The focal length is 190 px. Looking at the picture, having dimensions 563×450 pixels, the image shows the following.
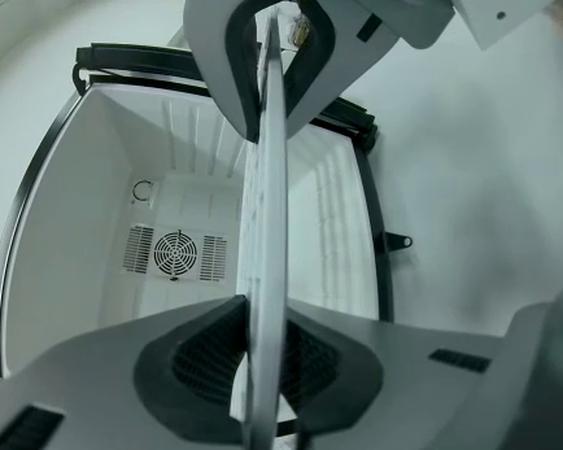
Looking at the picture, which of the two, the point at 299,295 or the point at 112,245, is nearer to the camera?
the point at 112,245

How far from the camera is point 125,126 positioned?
0.233 meters

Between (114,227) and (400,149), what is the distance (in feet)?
1.797

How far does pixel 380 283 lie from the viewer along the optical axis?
280mm

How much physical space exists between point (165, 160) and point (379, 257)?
1.404 ft

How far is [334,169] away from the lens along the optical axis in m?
0.359

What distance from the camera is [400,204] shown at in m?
0.304

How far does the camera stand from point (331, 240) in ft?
1.177

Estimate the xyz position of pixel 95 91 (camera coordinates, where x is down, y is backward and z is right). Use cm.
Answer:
(-18.1, -15.8, -25.3)

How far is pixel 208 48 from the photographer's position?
6.0 centimetres

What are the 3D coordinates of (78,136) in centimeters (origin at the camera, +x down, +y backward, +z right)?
(-11.4, -16.4, -27.4)

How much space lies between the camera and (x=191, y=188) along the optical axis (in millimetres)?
401

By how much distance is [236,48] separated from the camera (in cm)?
6.3

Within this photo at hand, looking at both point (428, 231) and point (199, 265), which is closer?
point (428, 231)

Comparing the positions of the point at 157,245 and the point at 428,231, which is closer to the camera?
the point at 428,231

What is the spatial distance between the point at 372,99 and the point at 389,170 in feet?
0.507

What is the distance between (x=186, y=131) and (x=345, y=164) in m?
0.283

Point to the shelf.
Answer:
[269, 256]
